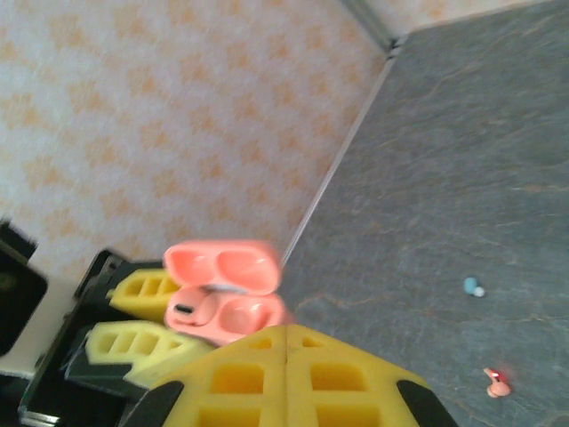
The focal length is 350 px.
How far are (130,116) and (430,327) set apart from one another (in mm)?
589

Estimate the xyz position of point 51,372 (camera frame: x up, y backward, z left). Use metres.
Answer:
(-0.076, -0.162, 0.111)

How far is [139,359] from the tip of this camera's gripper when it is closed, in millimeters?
90

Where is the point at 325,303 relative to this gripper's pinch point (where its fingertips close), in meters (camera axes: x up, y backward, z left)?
(-0.131, -0.526, -0.067)

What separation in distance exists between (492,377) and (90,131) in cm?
67.7

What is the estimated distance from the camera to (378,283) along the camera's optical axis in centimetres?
55.7

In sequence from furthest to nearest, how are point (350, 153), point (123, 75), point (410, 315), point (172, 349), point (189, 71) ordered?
point (350, 153) → point (189, 71) → point (123, 75) → point (410, 315) → point (172, 349)

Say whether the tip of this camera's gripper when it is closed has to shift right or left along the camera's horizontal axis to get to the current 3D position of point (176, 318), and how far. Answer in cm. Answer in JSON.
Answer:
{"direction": "left", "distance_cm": 4.8}

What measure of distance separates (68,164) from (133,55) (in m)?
0.214

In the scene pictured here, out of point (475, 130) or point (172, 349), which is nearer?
point (172, 349)

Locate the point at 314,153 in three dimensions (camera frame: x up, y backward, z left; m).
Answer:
(0.136, -0.828, -0.062)

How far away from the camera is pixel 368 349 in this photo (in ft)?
1.709

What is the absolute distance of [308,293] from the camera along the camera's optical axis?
0.661 metres

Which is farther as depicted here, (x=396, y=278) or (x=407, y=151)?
(x=407, y=151)

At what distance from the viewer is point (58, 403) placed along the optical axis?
16.0 centimetres

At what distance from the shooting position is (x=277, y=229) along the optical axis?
2.713 feet

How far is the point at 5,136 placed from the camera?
52.9cm

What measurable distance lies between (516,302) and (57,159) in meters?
0.697

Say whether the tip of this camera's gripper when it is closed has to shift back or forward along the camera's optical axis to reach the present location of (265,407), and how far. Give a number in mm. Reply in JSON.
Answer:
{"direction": "back", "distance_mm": 37}

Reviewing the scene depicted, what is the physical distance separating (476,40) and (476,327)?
0.498m

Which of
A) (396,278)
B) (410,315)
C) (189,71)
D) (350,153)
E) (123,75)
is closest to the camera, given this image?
(410,315)

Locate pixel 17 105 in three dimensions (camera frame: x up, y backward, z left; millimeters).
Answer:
(161, -527, 414)

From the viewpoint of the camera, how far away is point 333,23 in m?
0.769

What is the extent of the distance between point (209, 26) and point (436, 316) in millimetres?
620

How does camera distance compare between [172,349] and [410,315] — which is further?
[410,315]

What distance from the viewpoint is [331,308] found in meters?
0.606

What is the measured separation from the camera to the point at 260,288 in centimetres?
13.8
